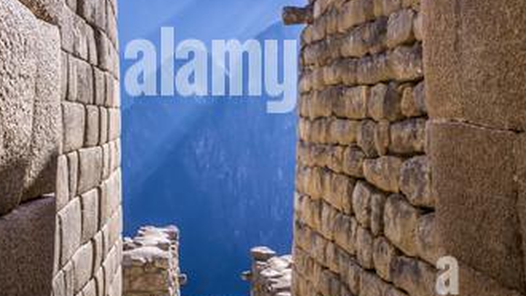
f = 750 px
- How far does the camera sit from the stone block located at <45, 116>?
[A] 2.44 m [B] 3.42 m
- [A]
